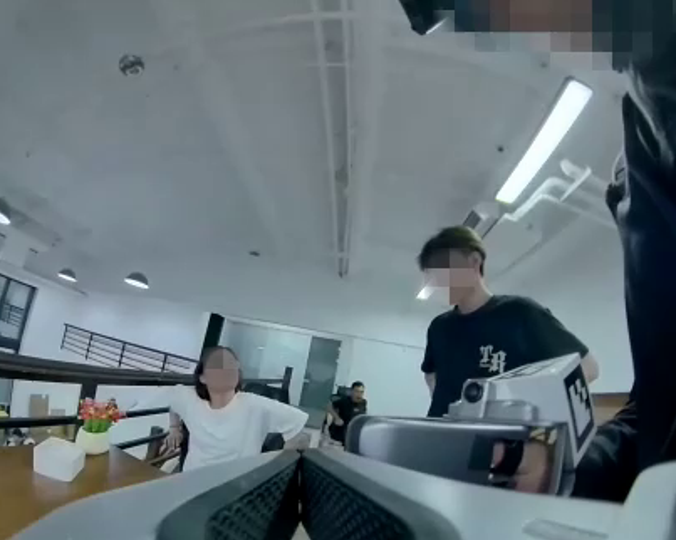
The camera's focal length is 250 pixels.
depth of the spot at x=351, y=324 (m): 5.20
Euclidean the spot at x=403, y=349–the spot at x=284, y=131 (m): 4.34
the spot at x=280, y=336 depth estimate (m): 5.47
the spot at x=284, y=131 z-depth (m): 2.67
